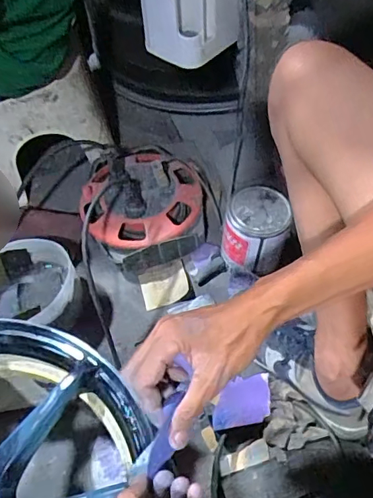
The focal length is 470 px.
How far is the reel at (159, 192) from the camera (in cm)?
79.8
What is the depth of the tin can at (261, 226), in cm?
77.2
